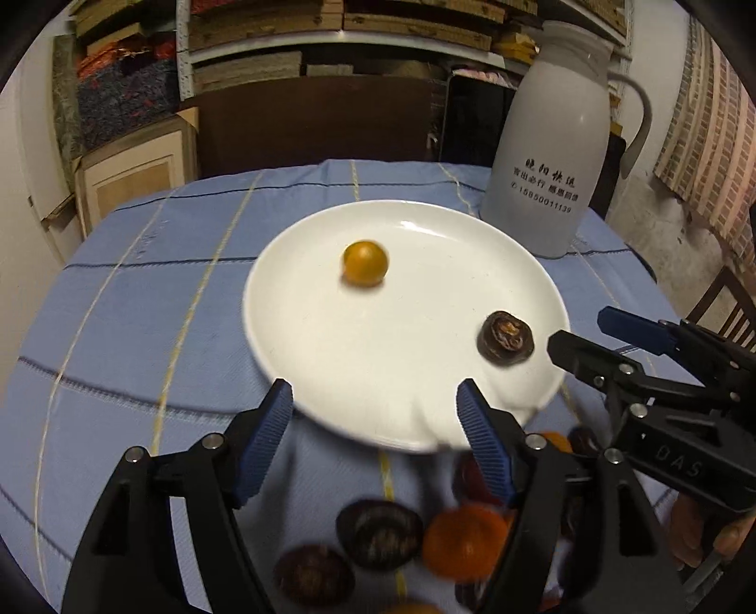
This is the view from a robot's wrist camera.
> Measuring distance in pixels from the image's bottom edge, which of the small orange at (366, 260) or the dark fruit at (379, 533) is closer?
The dark fruit
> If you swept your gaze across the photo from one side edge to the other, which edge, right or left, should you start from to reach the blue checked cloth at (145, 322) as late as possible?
Right
